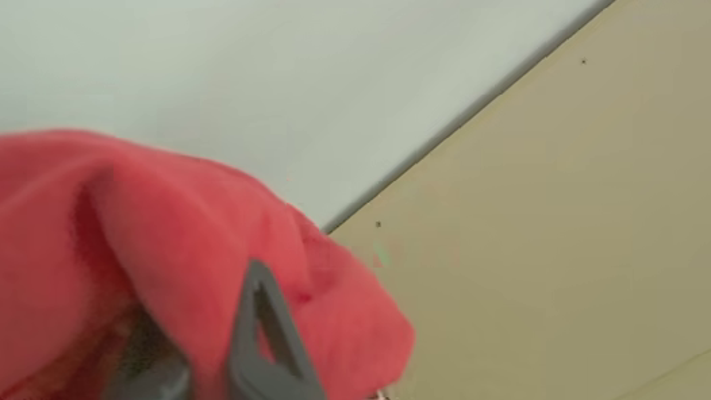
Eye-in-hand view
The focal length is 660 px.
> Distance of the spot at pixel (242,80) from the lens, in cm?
The spot at pixel (242,80) appears at a camera distance of 80.4 centimeters.
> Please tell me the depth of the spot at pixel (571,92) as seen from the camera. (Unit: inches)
Measured from the camera, the spot at pixel (571,92) is 36.8 inches away.
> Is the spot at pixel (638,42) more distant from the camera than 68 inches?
no
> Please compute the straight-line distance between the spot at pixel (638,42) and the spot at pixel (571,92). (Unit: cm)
A string stretched from the spot at pixel (638,42) to the spot at pixel (571,92) would measure 9.1 centimeters.
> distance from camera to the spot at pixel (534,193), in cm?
Relative to the camera, the spot at pixel (534,193) sits at a depth of 94.6 centimeters.
